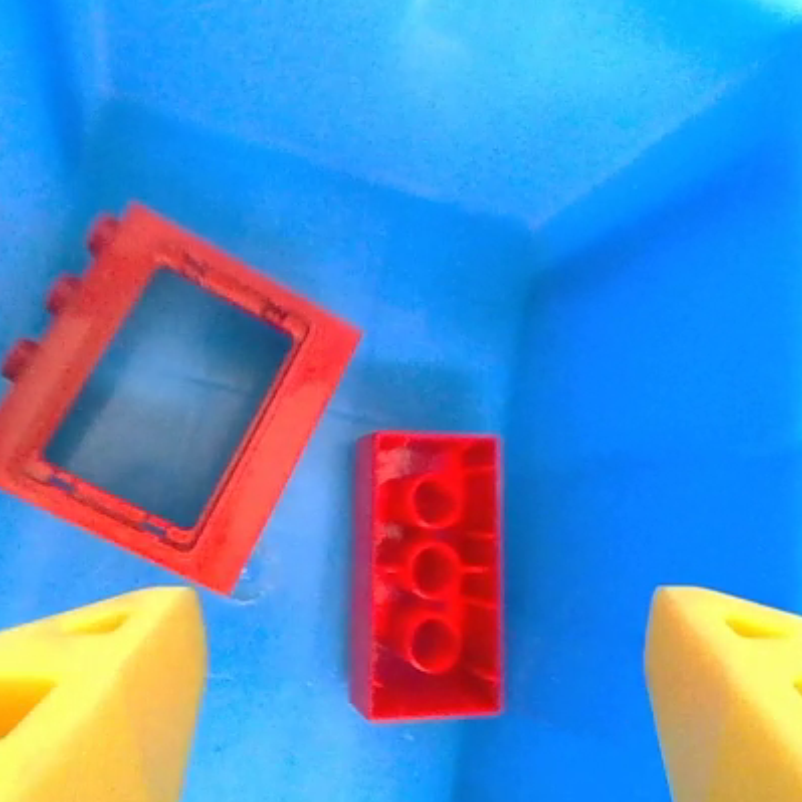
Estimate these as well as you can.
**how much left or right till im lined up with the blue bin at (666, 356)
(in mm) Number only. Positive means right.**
49

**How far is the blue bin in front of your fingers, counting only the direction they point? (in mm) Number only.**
74

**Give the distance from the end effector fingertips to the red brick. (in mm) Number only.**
98

